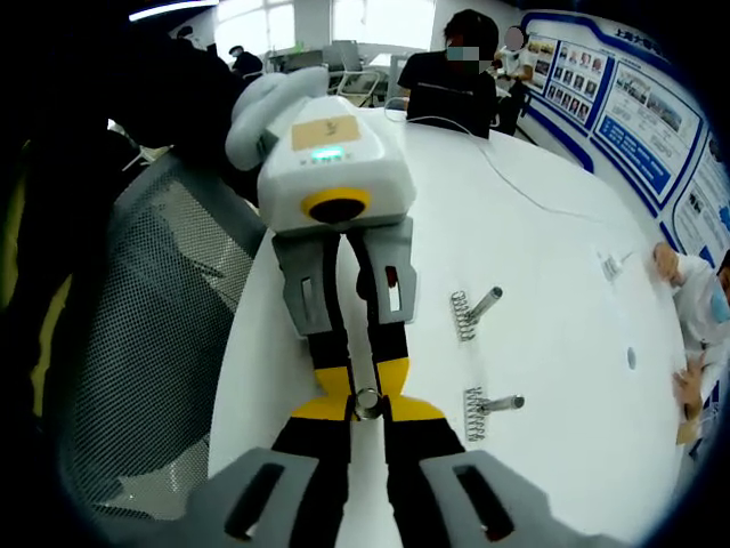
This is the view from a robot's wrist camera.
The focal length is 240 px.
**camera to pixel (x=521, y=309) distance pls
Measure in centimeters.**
24.5 centimeters

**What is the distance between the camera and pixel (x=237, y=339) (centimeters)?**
21.3 centimeters

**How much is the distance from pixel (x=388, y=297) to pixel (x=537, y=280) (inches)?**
10.0 inches

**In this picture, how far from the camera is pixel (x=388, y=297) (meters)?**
0.138 meters

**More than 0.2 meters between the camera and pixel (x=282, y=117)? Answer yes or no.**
no

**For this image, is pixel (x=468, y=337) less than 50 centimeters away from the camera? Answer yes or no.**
yes

